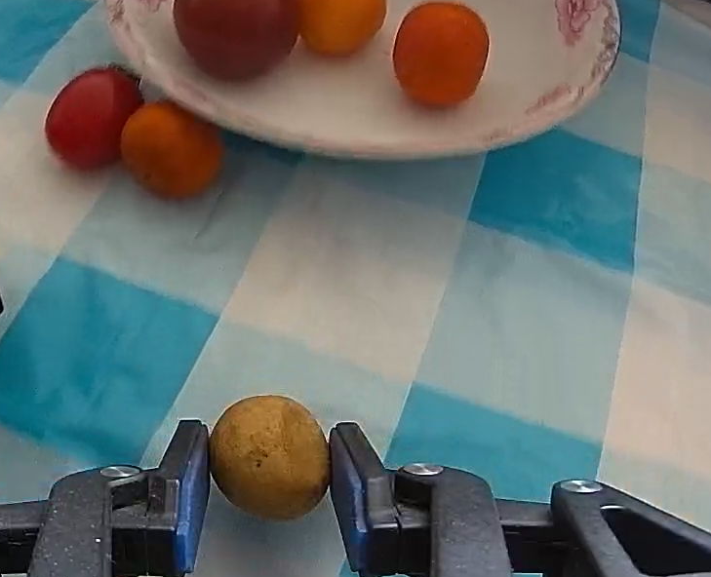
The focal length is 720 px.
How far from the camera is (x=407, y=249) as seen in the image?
0.22 meters

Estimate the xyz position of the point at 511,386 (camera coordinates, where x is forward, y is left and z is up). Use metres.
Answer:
(0.195, -0.043, -0.027)

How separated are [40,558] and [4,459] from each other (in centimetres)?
11.6

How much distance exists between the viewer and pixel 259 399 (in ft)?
0.46

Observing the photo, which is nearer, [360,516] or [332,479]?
[360,516]

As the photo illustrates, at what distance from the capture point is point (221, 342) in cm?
19.5

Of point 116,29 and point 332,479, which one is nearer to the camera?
point 332,479

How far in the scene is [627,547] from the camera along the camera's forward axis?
0.08m

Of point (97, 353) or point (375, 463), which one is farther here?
point (97, 353)

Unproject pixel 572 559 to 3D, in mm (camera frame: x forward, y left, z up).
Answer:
(81, -27, -33)

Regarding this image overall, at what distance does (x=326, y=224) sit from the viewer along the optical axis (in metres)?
0.22

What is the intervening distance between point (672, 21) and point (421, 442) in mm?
211

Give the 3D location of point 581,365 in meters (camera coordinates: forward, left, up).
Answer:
(0.200, -0.065, -0.022)

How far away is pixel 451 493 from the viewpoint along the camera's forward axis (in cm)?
9.7

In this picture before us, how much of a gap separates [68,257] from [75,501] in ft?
0.44

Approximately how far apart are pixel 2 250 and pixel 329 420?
11.3cm

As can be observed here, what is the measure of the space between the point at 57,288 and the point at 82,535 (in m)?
0.14

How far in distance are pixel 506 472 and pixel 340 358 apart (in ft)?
0.18

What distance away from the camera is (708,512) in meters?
0.18

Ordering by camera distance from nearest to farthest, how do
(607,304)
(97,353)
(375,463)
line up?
(375,463) < (97,353) < (607,304)

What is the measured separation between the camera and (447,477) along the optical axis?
10.3 centimetres

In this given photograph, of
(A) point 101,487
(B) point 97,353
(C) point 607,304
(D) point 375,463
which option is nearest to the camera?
(A) point 101,487

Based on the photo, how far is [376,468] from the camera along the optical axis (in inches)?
4.49
